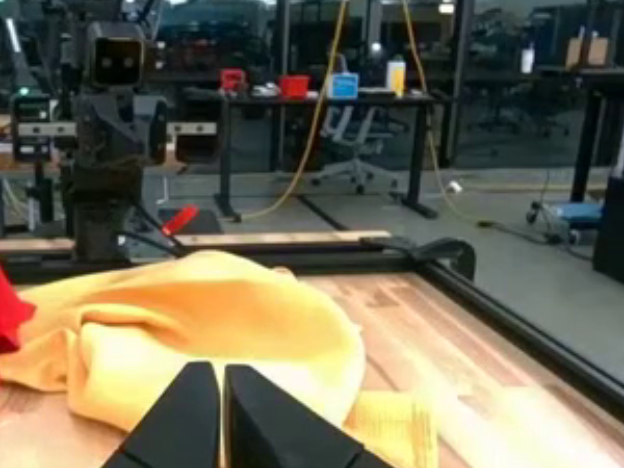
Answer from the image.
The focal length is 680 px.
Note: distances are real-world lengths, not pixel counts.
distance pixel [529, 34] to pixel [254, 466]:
5.65 m
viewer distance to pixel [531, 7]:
5.27 m
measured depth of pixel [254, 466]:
0.08 m
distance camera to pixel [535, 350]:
0.62 m
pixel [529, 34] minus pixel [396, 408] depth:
4.86 m
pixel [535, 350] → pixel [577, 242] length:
4.01 m
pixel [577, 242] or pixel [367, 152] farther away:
Pixel [367, 152]
